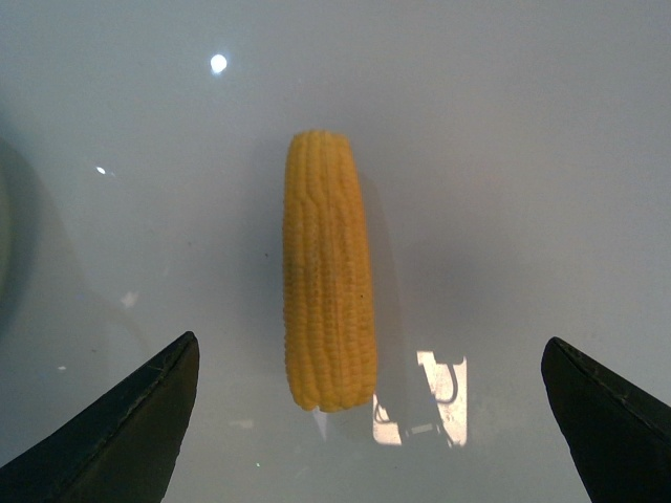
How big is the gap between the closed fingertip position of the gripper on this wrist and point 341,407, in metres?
0.121

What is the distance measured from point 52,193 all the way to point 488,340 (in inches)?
11.87

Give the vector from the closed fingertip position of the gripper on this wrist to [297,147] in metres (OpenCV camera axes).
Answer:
(-0.028, -0.081, 0.123)

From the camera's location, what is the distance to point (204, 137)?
277 millimetres

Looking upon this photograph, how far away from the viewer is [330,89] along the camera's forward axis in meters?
0.272

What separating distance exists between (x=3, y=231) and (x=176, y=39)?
0.173 meters

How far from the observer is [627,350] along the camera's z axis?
0.242 metres

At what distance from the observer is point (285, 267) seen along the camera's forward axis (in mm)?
216

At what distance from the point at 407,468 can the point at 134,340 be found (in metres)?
0.188

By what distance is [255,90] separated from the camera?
0.277 m

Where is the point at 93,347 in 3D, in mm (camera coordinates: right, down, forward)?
(-157, 59, 269)

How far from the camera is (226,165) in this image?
273mm

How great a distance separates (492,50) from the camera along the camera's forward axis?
0.266 m

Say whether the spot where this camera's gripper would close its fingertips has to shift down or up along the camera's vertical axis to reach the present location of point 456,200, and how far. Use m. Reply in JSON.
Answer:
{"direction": "up", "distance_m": 0.057}

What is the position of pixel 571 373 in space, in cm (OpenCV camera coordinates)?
(5.0, 2.5, 8.8)

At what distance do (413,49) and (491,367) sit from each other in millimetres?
206

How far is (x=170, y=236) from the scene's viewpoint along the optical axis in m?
0.272

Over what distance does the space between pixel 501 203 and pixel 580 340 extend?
9.3 cm

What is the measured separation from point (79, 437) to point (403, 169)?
228 millimetres

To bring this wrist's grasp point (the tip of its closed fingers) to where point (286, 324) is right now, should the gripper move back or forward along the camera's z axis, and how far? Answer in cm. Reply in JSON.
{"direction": "forward", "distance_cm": 11.3}

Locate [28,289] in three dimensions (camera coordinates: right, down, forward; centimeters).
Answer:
(-20.6, 2.2, 27.7)

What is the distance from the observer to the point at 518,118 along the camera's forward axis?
0.260 m
